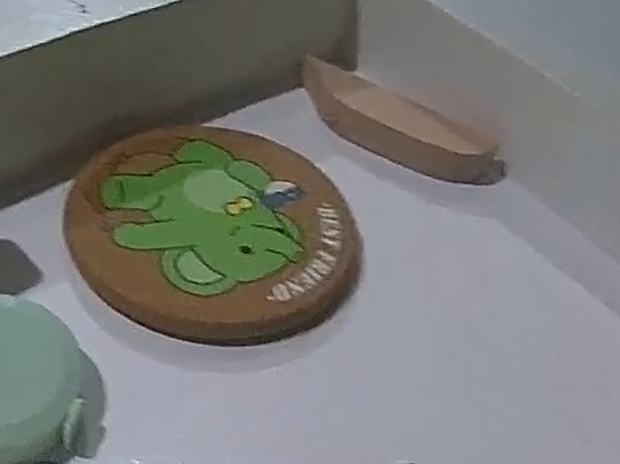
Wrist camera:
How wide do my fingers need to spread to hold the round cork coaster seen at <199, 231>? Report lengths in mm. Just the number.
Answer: 97
